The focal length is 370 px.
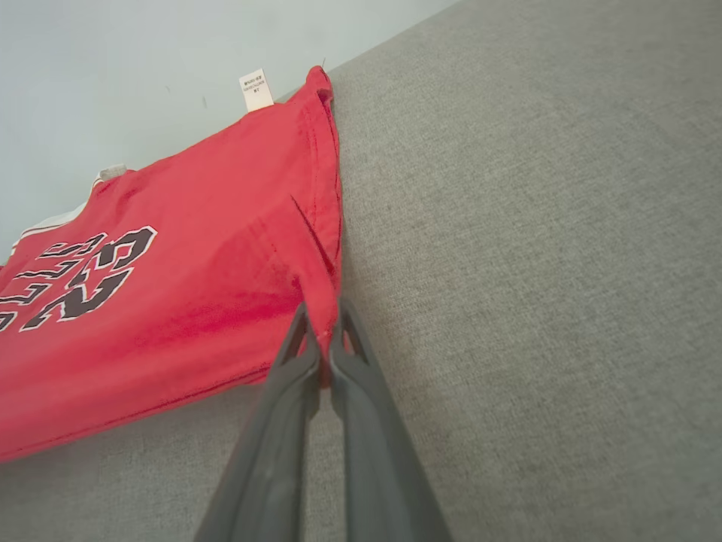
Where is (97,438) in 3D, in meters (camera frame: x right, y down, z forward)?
(-0.139, 0.088, 0.178)

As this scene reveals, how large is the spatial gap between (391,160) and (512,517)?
0.587 ft

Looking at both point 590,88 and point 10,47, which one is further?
point 10,47

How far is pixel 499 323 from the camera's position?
140 mm

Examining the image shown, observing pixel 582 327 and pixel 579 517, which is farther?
pixel 582 327

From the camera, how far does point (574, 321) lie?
0.131 meters

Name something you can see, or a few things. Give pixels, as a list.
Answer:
- garment [157,317]

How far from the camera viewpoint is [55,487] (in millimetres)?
171

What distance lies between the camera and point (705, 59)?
0.598 feet

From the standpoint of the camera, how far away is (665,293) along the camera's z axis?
12.6cm

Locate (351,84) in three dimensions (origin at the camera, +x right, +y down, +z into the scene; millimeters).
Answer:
(-8, -152, 314)

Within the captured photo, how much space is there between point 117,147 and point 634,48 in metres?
0.631

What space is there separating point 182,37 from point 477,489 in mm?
588

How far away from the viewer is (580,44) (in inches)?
8.91

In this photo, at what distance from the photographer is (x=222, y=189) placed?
0.266 m

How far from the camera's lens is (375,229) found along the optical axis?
7.45 inches

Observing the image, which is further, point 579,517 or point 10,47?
point 10,47

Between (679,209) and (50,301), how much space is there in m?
0.357
